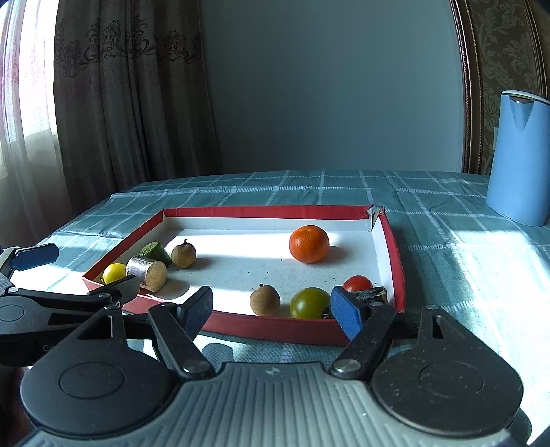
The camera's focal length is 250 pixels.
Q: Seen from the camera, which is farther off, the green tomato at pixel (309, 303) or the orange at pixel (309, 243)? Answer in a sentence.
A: It's the orange.
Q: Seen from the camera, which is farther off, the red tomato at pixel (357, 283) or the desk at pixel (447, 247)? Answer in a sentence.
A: It's the desk.
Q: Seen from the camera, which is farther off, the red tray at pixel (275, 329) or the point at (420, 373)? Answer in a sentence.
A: It's the red tray at pixel (275, 329).
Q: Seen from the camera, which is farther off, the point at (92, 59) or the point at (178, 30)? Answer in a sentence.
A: It's the point at (178, 30).
